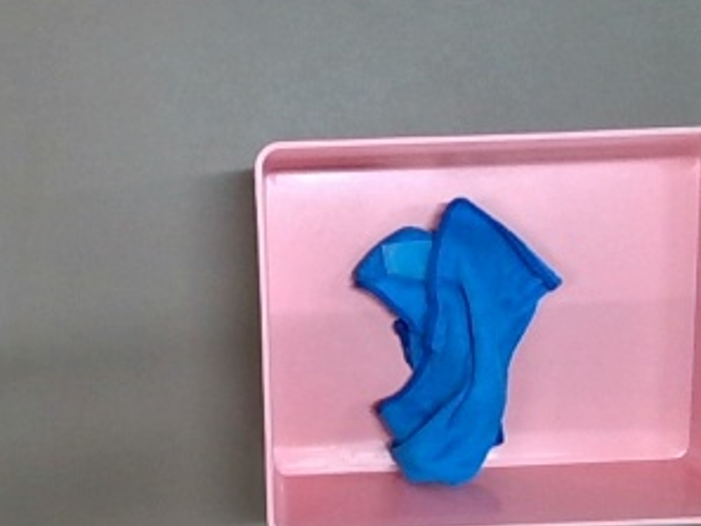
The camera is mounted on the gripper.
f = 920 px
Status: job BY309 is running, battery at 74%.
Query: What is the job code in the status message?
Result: BY309
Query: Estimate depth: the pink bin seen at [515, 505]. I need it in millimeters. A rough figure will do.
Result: 604 millimetres
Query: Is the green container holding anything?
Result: The container is pink, and it holds a cloth.
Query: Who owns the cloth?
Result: I can't tell from the photo who owns it.
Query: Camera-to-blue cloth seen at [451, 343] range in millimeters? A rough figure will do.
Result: 622 millimetres
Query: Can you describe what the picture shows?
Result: A crumpled blue cloth lies in a pink bin on a plain grey surface.
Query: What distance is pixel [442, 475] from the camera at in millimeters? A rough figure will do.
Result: 619 millimetres
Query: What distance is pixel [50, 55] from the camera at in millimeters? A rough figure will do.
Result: 602 millimetres
